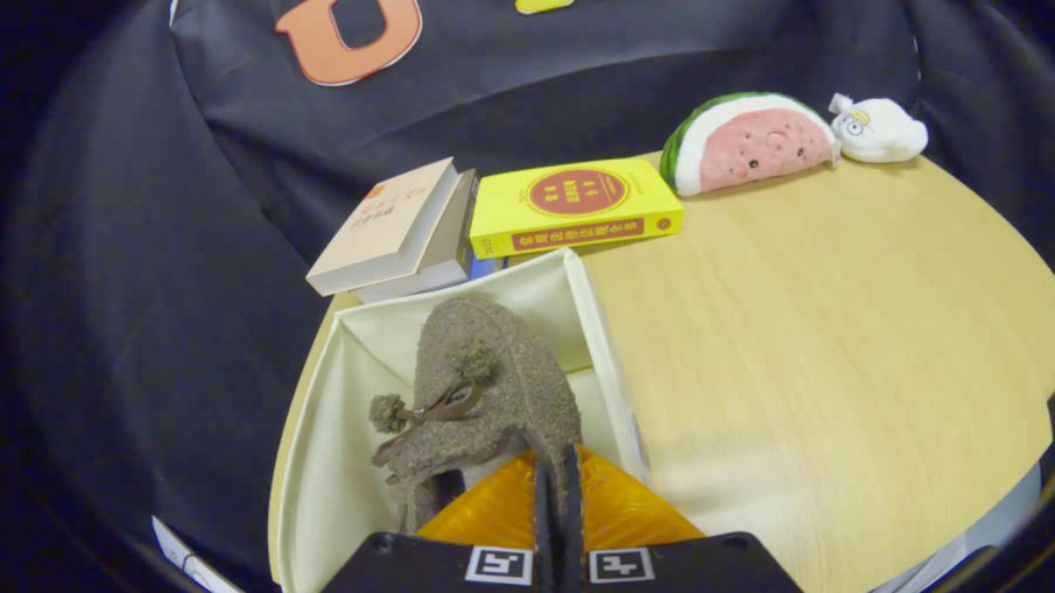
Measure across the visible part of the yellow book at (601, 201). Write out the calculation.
True span ≈ 26.3 cm
Edge pixels: (472, 218), (671, 192)
Span in pixels = √((671 − 472)² + (218 − 192)²) = 201 px
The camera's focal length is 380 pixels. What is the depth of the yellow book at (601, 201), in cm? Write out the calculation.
Depth = focal length × true span ÷ span in pixels = 380 × 26.3 ÷ 201 = 49.7 cm
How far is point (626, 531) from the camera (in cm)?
7.7
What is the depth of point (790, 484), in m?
0.203
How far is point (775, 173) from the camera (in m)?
0.484
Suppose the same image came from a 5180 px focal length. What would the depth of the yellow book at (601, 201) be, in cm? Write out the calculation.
Depth = focal length × true span ÷ span in pixels = 5180 × 26.3 ÷ 201 = 677.8 cm
